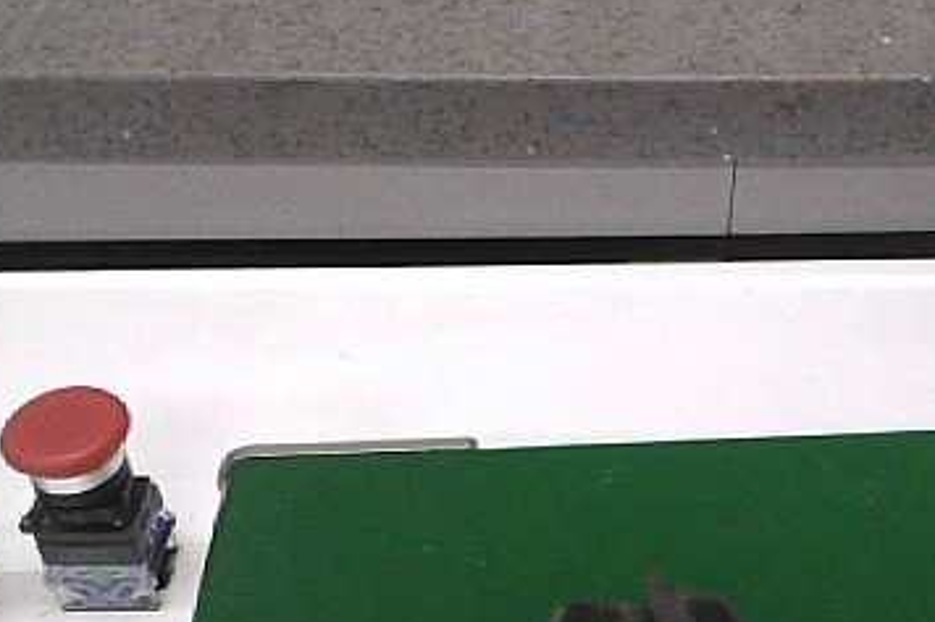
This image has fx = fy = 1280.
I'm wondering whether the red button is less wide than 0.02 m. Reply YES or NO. NO.
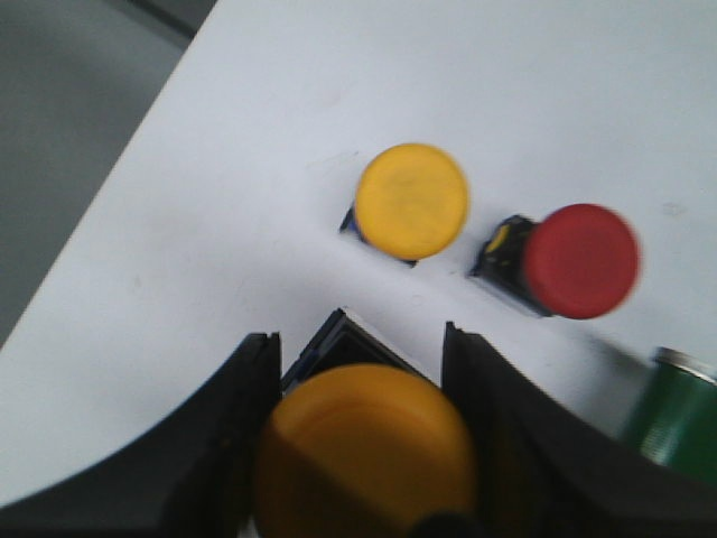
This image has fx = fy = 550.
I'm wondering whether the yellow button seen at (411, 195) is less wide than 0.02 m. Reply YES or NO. NO.
